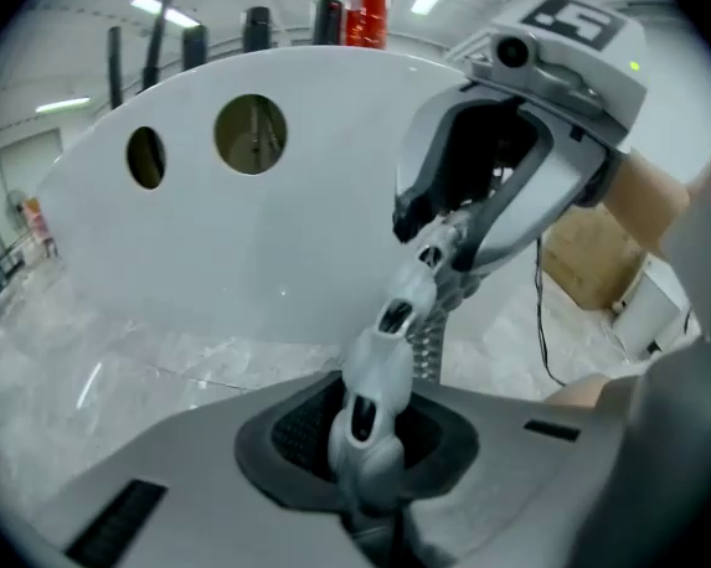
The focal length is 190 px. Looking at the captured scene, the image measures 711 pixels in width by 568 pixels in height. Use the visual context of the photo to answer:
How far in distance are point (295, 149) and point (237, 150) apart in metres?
0.09

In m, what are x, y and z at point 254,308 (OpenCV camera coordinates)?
(-0.242, 0.059, 0.418)

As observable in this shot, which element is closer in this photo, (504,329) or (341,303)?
(341,303)

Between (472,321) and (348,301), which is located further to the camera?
(472,321)

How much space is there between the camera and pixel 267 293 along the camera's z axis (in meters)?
0.39

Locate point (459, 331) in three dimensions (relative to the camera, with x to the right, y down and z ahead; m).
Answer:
(0.326, 0.150, 0.536)

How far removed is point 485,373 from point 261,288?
2.090ft

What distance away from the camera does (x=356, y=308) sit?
42.8 cm

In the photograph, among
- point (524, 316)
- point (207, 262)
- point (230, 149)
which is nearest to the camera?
point (230, 149)

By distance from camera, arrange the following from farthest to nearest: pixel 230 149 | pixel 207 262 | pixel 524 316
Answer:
pixel 524 316 → pixel 207 262 → pixel 230 149

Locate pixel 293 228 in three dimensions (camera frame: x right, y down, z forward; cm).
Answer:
(-10.2, -9.1, 29.3)

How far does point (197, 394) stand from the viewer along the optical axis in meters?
0.33

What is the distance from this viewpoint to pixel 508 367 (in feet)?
1.47

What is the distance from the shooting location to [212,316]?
447 millimetres

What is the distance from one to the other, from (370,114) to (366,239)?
0.19 meters

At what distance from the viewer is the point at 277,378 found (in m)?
0.40

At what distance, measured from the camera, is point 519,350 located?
44.6 cm

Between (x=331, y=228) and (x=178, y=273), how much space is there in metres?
0.38

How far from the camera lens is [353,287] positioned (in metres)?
0.39

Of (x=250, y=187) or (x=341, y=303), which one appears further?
(x=341, y=303)

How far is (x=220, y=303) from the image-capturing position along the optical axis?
0.40m

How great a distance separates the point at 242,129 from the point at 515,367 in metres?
0.82

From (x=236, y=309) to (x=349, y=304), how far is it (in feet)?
0.94
